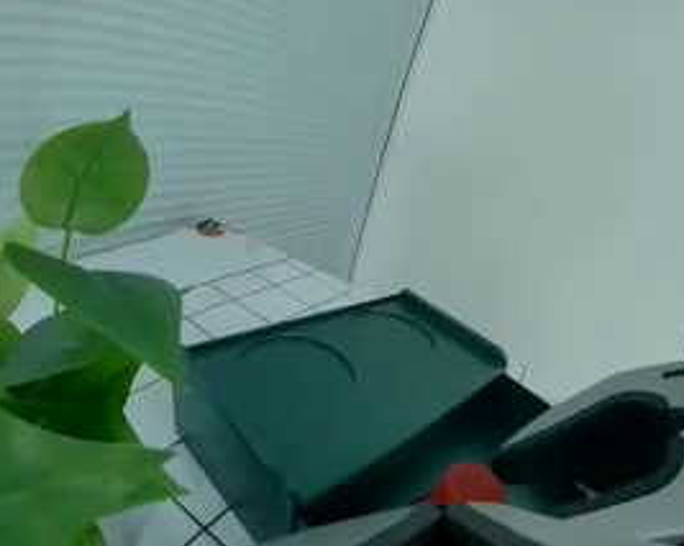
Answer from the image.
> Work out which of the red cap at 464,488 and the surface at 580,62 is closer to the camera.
The red cap at 464,488 is in front.
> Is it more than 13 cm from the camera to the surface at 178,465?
yes
